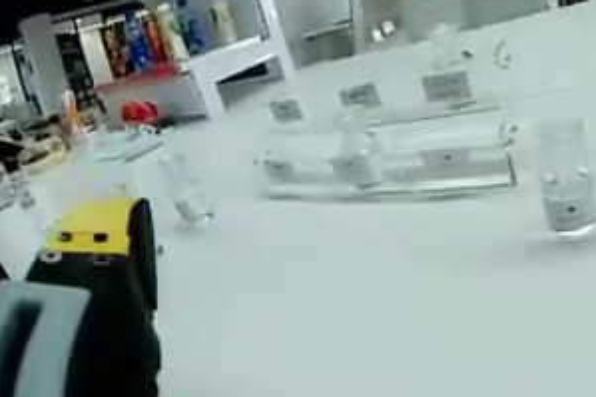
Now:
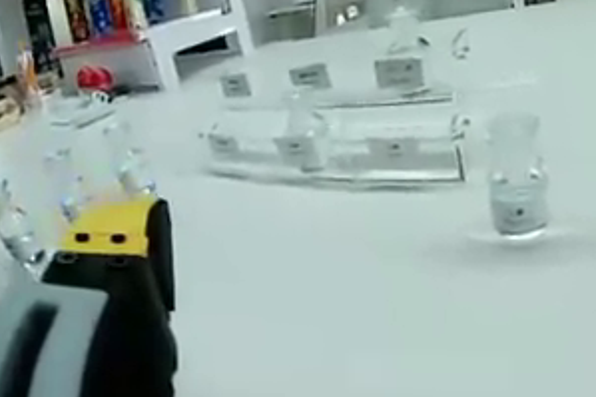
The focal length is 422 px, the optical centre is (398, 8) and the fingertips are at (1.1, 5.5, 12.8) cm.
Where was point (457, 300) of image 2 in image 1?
[516, 297]
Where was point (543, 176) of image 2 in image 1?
[591, 174]
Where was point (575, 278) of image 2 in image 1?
out of view
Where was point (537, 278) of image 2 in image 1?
[589, 273]
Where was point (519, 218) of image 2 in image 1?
[571, 215]
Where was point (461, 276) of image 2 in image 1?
[515, 277]
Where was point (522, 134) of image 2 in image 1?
[569, 135]
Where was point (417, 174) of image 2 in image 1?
[471, 182]
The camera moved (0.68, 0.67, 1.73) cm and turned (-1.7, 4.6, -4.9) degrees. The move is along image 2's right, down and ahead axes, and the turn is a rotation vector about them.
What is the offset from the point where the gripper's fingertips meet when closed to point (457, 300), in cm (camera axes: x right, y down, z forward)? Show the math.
Match in image 1: (516, 297)
Lens distortion: too large to triangulate
Estimated depth ~ 21.9 cm
Right of the camera ~ 3.7 cm
Down from the camera ~ 18.5 cm
From the fingertips = (right, down, depth) - fingertips = (3.7, 18.5, 21.9) - (1.1, 5.5, 12.8) = (2.6, 13.0, 9.1) cm
Between the fingers? no
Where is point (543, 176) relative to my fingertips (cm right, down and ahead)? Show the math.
Match in image 1: (591, 174)
Lens distortion: too large to triangulate
Estimated depth ~ 26.1 cm
Right of the camera ~ 9.9 cm
Down from the camera ~ 11.5 cm
From the fingertips = (right, down, depth) - fingertips = (9.9, 11.5, 26.1) - (1.1, 5.5, 12.8) = (8.8, 6.0, 13.3) cm
Between the fingers? no
